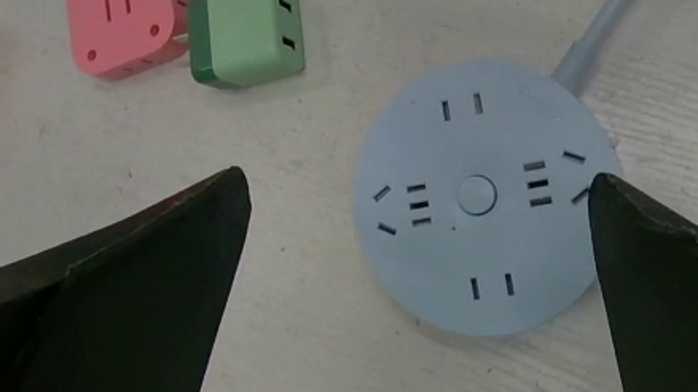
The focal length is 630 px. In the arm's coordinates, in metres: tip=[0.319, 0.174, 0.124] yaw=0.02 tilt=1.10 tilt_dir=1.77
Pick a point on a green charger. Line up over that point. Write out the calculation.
Green charger: pixel (246, 43)
Going straight down, the gripper lands at: (499, 202)
Error right in the picture ≈ -0.113 m
Error up in the picture ≈ 0.068 m
Picture right, in the arm's axes = (cos(yaw), sin(yaw)) = (cos(0.02), sin(0.02)) = (1.000, 0.020)
Picture up, in the arm's axes = (-sin(yaw), cos(yaw)) = (-0.020, 1.000)
Move = error right · picture right + error up · picture up = -0.113 · (1.000, 0.020) + 0.068 · (-0.020, 1.000) = (-0.114, 0.066) m
Goal = tip + move = (0.319, 0.174) + (-0.114, 0.066) = (0.205, 0.240) m
Length of the move = √((-0.114)² + 0.066²) = 0.132 m
Lined up to begin with (within 0.02 m)? 0.132 ≥ 0.02, so no
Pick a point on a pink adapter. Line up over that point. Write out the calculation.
Pink adapter: pixel (129, 8)
Going straight down, the gripper lands at: (499, 202)
Error right in the picture ≈ -0.193 m
Error up in the picture ≈ 0.097 m
Picture right, in the arm's axes = (cos(yaw), sin(yaw)) = (cos(0.02), sin(0.02)) = (1.000, 0.020)
Picture up, in the arm's axes = (-sin(yaw), cos(yaw)) = (-0.020, 1.000)
Move = error right · picture right + error up · picture up = -0.193 · (1.000, 0.020) + 0.097 · (-0.020, 1.000) = (-0.195, 0.093) m
Goal = tip + move = (0.319, 0.174) + (-0.195, 0.093) = (0.124, 0.267) m
Length of the move = √((-0.195)² + 0.093²) = 0.216 m
Lined up to begin with (within 0.02 m)? 0.216 ≥ 0.02, so no
